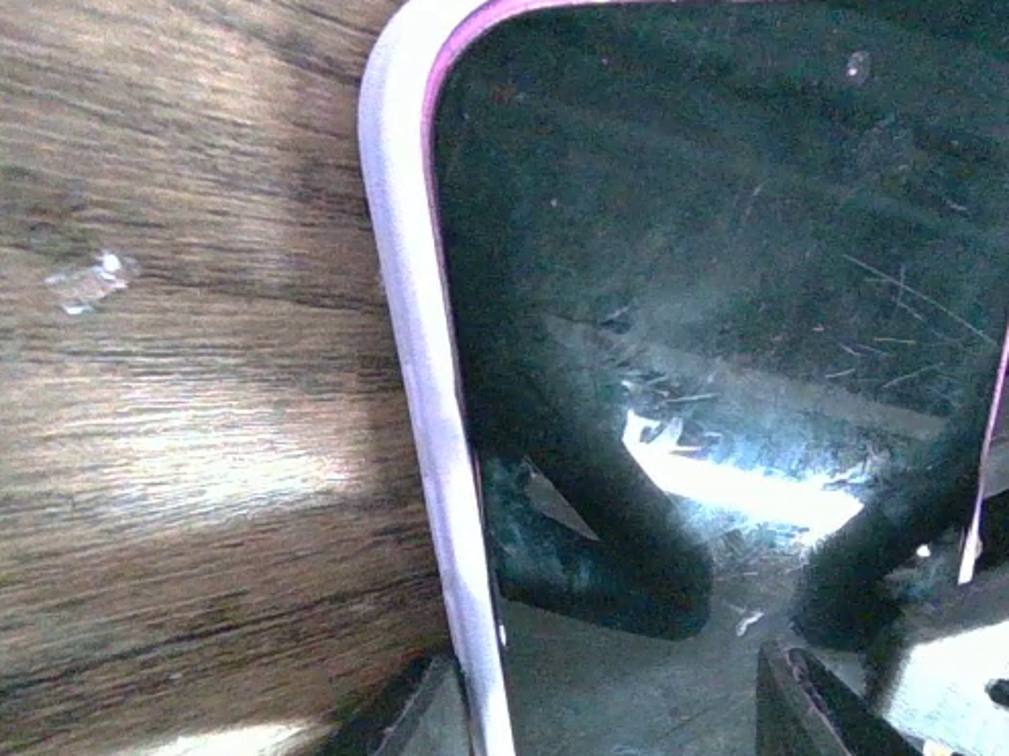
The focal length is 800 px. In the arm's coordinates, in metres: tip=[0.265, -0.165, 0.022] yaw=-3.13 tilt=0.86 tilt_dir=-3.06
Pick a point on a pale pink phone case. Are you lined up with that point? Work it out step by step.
Pale pink phone case: pixel (410, 320)
Going straight down, the gripper lands at: (576, 679)
Error right in the picture ≈ -0.013 m
Error up in the picture ≈ 0.047 m
Picture right, in the arm's axes = (cos(yaw), sin(yaw)) = (cos(-3.13), sin(-3.13)) = (-1.000, -0.012)
Picture up, in the arm's axes = (-sin(yaw), cos(yaw)) = (0.012, -1.000)
Move = error right × picture right + error up × picture up = -0.013 × (-1.000, -0.012) + 0.047 × (0.012, -1.000) = (0.014, -0.047) m
Goal = tip + move = (0.265, -0.165) + (0.014, -0.047) = (0.279, -0.212) m
Distance to move = √(0.014² + (-0.047)²) = 0.049 m
Lined up (within 0.02 m)? 0.049 ≥ 0.02, so no
